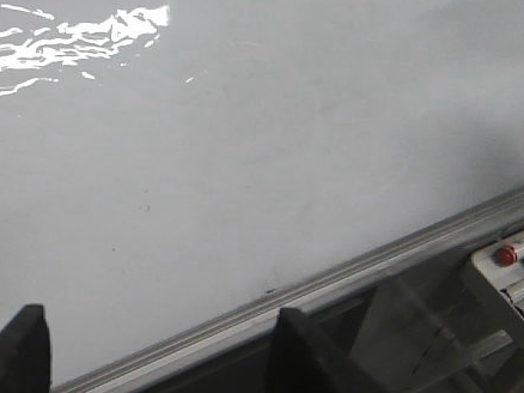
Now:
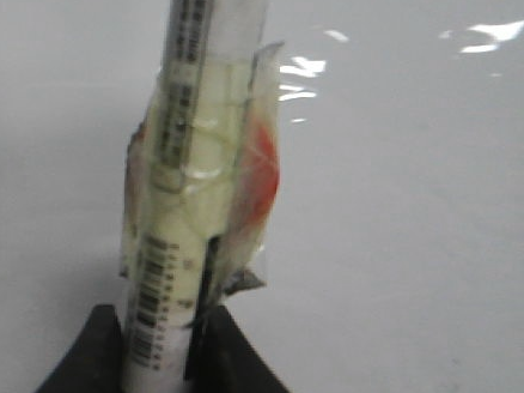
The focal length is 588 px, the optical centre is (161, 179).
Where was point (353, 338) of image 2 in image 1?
[78, 176]
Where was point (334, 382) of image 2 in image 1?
[69, 208]
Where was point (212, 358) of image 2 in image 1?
on the gripper
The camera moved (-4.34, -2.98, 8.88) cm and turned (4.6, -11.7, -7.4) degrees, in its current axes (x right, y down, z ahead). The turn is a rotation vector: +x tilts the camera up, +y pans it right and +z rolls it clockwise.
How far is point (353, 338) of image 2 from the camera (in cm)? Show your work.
In image 1: (78, 176)
Lens distortion: small
With the camera's turn undone = (78, 176) rotated by (-4.6, 11.7, 7.4) degrees = (196, 220)
Shift in x = 196 - 353 = -157 px
Pixels from centre = 196 - 161 = 35 px
Depth = (focal length × move right - pixels from centre × move ahead) / shift = (588 × (-4.34) - 35 × 8.88) / (-157) = (-2551.92 - 310.8) / (-157) = -2862.72 / (-157) = 18.2 cm
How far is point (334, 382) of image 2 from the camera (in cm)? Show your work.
In image 1: (69, 208)
Lens distortion: small
With the camera's turn undone = (69, 208) rotated by (-4.6, 11.7, 7.4) degrees = (183, 251)
Shift in x = 183 - 334 = -151 px
Pixels from centre = 183 - 161 = 22 px
Depth = (focal length × move right - pixels from centre × move ahead) / shift = (588 × (-4.34) - 22 × 8.88) / (-151) = (-2551.92 - 195.36) / (-151) = -2747.28 / (-151) = 18.2 cm
